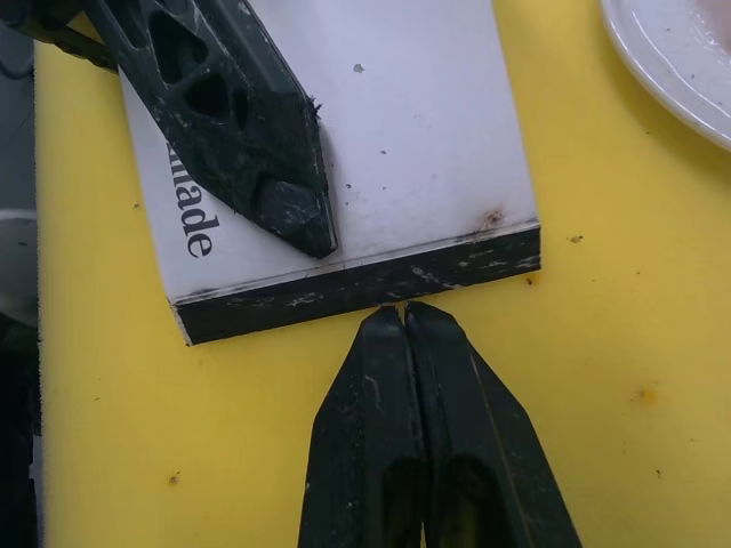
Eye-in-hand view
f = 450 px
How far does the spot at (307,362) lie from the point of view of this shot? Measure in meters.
0.105
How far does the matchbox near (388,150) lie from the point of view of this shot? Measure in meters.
0.097
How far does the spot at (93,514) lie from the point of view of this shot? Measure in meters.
0.099
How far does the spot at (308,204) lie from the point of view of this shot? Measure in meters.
0.088
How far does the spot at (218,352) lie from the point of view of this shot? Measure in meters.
0.108
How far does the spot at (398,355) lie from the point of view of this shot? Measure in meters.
0.076
